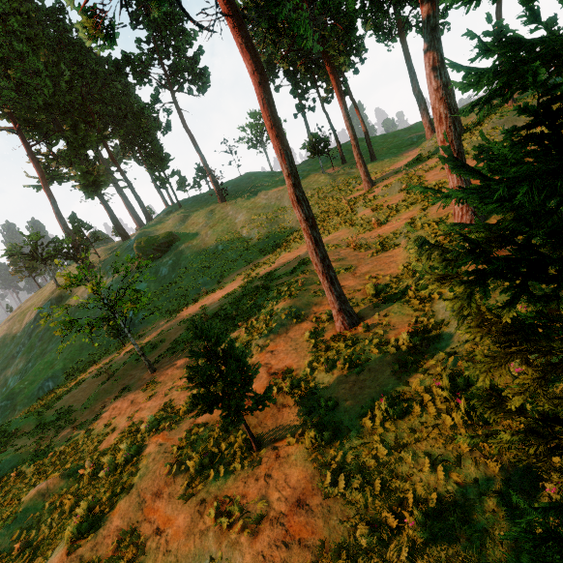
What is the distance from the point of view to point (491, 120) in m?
24.6

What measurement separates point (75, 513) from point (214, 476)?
5.17 m

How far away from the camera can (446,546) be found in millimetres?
4340

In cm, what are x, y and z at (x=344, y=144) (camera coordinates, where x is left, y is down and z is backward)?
(-1162, -2501, -5624)

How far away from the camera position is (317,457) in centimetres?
656

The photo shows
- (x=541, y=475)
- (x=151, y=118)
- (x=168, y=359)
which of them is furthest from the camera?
(x=151, y=118)

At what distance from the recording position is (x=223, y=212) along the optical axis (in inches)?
1794

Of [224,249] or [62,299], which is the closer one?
[224,249]

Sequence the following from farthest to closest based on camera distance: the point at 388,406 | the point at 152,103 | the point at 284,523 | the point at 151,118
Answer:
the point at 151,118 > the point at 152,103 > the point at 388,406 > the point at 284,523

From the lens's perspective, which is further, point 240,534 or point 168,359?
point 168,359

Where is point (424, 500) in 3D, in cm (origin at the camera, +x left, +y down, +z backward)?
(-232, 356, -497)

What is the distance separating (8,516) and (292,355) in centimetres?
1121

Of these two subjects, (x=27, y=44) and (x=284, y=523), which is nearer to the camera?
(x=284, y=523)

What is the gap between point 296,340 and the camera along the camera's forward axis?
39.1 ft

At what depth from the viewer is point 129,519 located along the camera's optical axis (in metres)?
7.63

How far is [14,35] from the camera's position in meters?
45.1

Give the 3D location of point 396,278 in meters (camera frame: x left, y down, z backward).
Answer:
(-4.80, -0.14, -12.82)

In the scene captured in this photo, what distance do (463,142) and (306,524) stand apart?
1129 inches

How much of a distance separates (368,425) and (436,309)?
4177 millimetres

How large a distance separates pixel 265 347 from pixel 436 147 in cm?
2870

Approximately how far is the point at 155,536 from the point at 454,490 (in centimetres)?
630

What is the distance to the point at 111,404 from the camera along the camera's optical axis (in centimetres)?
1758

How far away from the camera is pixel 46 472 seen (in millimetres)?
14520
